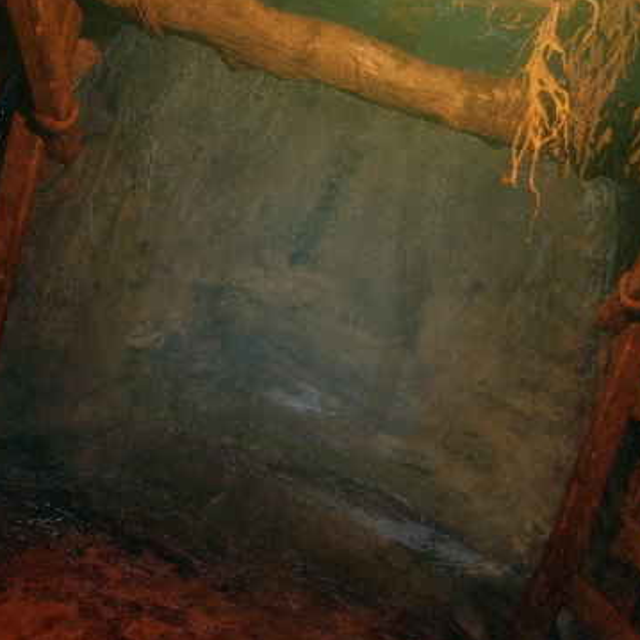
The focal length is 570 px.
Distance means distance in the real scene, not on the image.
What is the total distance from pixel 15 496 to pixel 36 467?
703 millimetres

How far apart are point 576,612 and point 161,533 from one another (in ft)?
11.0

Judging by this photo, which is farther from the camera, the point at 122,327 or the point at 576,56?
the point at 122,327

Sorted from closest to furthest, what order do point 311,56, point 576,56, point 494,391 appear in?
point 576,56
point 311,56
point 494,391

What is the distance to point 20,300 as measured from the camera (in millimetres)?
5608

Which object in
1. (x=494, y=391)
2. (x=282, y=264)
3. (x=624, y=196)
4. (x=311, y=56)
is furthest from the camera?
(x=282, y=264)

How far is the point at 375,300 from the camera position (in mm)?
17746

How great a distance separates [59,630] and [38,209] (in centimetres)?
375

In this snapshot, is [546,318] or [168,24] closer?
[168,24]

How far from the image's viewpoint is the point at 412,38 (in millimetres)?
3815

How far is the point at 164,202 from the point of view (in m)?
8.69

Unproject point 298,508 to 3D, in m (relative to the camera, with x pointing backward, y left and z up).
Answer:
(-6.04, 0.23, -2.08)

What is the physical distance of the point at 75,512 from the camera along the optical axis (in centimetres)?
481

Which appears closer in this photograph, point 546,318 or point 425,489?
point 546,318

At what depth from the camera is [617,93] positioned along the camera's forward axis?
4849mm

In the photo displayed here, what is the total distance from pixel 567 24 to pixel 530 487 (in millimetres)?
4400

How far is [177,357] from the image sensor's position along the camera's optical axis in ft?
43.9

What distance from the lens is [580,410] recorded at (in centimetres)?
539

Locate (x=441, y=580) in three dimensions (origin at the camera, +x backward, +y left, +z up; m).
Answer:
(-5.30, -1.18, -2.54)

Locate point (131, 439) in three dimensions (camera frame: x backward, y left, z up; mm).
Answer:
(-6699, 2257, -1455)

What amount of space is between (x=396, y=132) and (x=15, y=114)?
448cm

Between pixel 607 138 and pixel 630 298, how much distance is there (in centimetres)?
108

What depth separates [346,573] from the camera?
512 cm
